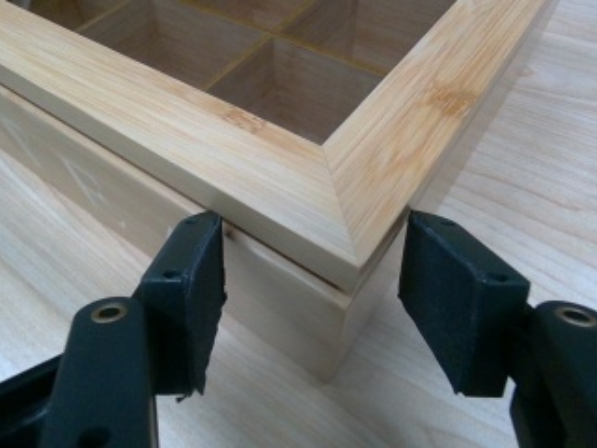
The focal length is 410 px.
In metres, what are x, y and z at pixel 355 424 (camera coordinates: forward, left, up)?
(0.145, -0.020, -0.071)

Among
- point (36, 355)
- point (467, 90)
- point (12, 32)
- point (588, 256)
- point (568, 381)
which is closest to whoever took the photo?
point (568, 381)

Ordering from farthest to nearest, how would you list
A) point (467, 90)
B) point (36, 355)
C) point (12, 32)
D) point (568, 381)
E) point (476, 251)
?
point (36, 355)
point (12, 32)
point (467, 90)
point (476, 251)
point (568, 381)

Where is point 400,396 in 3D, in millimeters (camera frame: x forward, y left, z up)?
(151, -37, -63)

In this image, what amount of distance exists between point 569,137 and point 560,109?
2.3 cm

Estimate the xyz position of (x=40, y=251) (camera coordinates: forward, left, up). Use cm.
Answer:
(18.6, 12.4, -1.3)

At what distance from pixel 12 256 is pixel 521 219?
0.793 feet

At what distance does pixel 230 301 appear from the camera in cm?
15.0

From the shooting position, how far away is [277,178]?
0.286 feet

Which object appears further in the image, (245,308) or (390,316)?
(390,316)

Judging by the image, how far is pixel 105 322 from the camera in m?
0.060

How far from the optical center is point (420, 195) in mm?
97

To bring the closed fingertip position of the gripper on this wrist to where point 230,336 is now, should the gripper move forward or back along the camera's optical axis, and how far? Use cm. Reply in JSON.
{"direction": "forward", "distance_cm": 5.1}

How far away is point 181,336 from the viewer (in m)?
0.069

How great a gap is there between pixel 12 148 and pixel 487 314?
0.230 meters

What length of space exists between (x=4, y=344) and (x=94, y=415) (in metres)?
0.155

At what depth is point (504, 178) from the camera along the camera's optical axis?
0.210 meters

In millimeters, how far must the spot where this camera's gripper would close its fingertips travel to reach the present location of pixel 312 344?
29

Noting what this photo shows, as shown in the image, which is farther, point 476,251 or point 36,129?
point 36,129

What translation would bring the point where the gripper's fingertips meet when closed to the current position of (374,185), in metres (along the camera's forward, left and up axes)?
(-0.025, -0.014, 0.015)

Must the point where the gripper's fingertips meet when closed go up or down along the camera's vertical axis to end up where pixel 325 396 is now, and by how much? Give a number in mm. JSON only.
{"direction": "down", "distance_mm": 57}

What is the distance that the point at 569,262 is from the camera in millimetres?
183

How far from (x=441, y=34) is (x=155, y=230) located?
0.382ft

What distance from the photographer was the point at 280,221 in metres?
0.081

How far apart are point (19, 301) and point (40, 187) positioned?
67 millimetres

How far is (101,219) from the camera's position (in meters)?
0.190

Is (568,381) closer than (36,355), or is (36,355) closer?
(568,381)
